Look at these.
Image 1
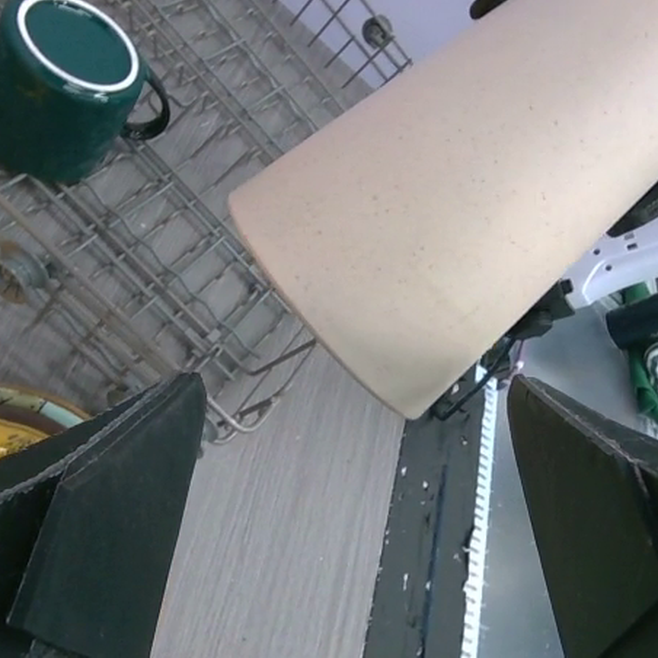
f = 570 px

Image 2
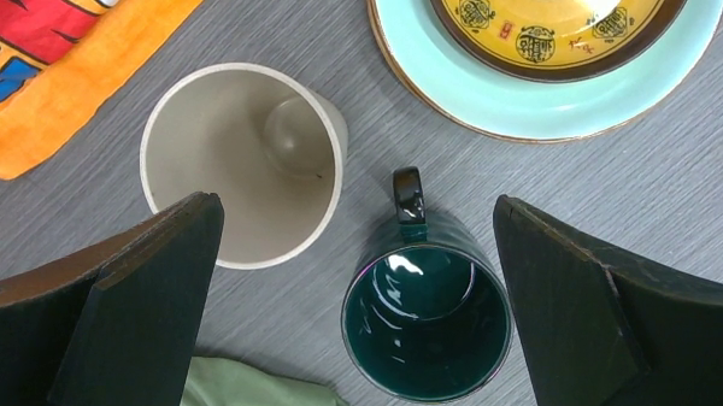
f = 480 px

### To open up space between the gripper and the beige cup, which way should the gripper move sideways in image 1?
left

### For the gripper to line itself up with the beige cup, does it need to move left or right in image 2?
left

